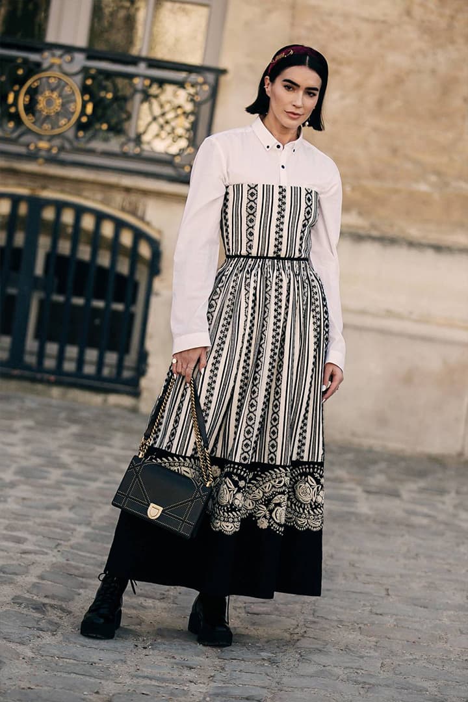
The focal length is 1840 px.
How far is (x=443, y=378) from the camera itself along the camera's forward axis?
49.4 feet

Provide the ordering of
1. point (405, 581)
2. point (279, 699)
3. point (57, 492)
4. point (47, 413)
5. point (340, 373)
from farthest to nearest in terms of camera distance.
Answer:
point (47, 413)
point (57, 492)
point (405, 581)
point (340, 373)
point (279, 699)

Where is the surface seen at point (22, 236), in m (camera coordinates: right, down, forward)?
(-1.89, -1.02, 16.45)

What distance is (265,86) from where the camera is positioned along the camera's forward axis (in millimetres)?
6140

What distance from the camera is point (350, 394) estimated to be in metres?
15.0

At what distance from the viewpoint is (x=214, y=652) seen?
19.3 feet

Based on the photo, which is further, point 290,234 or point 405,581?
point 405,581

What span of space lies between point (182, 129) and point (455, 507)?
5553mm

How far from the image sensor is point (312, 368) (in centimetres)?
605

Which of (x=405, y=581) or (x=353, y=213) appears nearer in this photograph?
(x=405, y=581)

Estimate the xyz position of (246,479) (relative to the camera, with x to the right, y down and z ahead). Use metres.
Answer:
(0.04, 0.41, 5.90)

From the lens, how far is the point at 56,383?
620 inches

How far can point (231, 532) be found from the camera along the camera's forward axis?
5.83 meters

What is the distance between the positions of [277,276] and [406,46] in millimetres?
9638

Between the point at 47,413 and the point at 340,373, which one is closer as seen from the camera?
the point at 340,373

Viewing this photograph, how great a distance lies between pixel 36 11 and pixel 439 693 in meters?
12.1

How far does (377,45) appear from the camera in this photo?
15.3m

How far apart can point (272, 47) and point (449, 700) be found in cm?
1070

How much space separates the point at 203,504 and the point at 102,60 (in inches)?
433

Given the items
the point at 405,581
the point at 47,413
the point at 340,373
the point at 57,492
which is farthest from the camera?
the point at 47,413

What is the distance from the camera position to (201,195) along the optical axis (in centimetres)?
590

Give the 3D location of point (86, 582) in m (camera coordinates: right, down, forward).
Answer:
(-0.56, 0.88, 7.02)

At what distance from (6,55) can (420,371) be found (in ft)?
15.0
